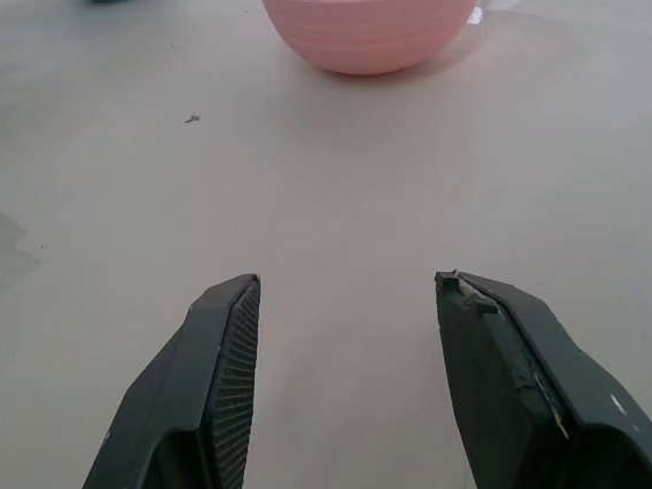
How far back from the lens is the spot at <13, 237>, in cm? Just the number. 21.0
Depth to the spot at <216, 126>, please. (in cm) Just the number. 25.2
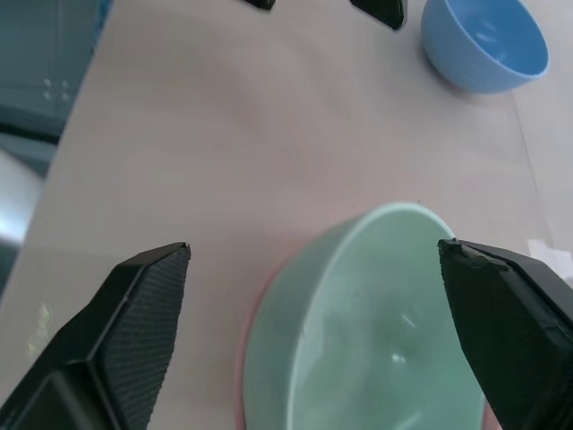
How far back from the lens is the spot at <545, 279>, in cm? Just the number. 6.8
Depth to the spot at <131, 316>, please. (in cm) Just the number. 6.4
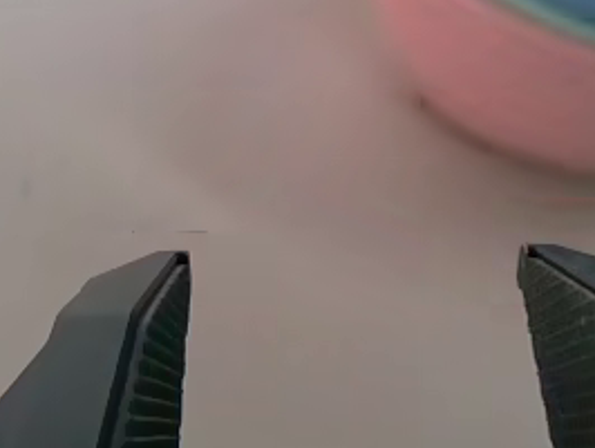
How far back from the lens is the spot at <482, 184>, in cm? Just the number. 24.3
Depth to the spot at <171, 234>, please. (in cm) Just the number. 21.6
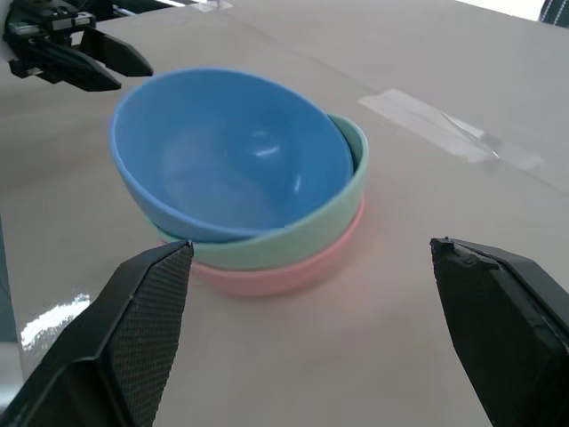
How far back from the lens is the spot at <22, 217>, in cm? Just the number. 28.6
Depth to the spot at <490, 332>, please. (in cm) Just the number. 7.1
